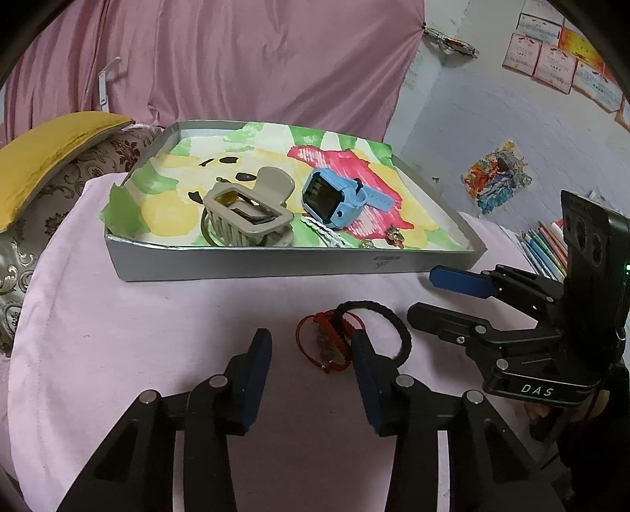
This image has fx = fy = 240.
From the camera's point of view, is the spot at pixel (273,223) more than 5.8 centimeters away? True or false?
true
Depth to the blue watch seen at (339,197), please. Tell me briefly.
It's 18.1 centimeters away.
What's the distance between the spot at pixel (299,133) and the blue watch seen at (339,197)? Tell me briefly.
That's roughly 19.2 centimeters.
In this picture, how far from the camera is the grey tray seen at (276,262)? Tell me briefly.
Somewhere near 14.0 centimeters.
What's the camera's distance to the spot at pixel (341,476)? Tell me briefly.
I'd estimate 8.8 centimeters.
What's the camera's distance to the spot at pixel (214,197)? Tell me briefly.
The depth is 14.6 centimeters.
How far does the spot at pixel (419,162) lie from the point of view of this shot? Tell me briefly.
124.3 centimeters, roughly.
